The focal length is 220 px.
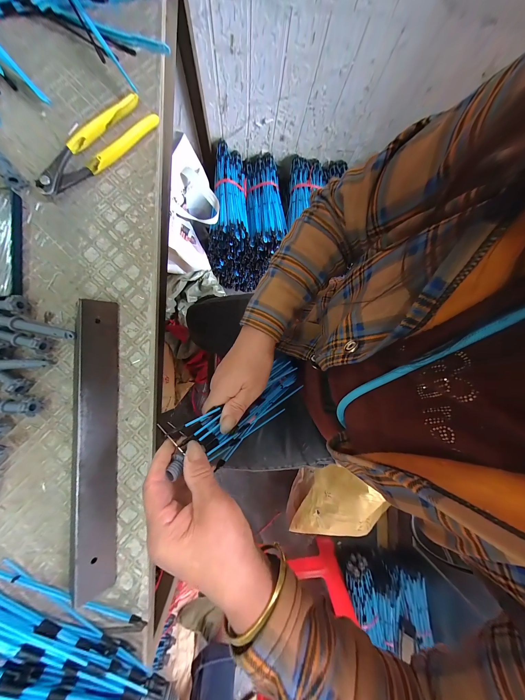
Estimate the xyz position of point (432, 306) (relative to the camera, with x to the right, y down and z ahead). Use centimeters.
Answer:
(11.3, -2.9, 14.8)

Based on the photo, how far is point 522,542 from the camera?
0.106 meters

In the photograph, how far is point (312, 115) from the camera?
60.2cm

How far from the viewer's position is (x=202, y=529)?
0.163 metres

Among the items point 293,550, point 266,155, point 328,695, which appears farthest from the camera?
point 293,550

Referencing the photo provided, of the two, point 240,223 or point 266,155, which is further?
point 266,155

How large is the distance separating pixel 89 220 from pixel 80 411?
227 millimetres

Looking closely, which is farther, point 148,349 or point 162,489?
point 148,349

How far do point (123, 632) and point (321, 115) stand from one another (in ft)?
3.468

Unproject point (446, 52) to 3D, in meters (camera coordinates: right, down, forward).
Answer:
(0.348, -0.563, 0.423)

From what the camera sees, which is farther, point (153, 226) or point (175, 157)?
point (175, 157)

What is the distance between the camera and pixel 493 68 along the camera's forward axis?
0.504m

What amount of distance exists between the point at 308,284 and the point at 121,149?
28.5 centimetres

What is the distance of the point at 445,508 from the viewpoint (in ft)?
0.426

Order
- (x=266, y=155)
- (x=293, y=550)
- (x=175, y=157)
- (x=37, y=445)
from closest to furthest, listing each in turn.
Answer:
(x=37, y=445)
(x=175, y=157)
(x=266, y=155)
(x=293, y=550)

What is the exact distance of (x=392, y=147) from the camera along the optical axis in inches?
8.07

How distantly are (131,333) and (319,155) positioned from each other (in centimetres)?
81.9

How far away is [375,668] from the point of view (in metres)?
0.166

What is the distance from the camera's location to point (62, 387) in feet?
0.858

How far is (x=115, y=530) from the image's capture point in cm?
25.5

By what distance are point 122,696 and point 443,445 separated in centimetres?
37.4

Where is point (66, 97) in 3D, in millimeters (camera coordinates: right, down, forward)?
(-244, -316, 280)

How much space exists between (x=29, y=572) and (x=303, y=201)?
3.000 ft
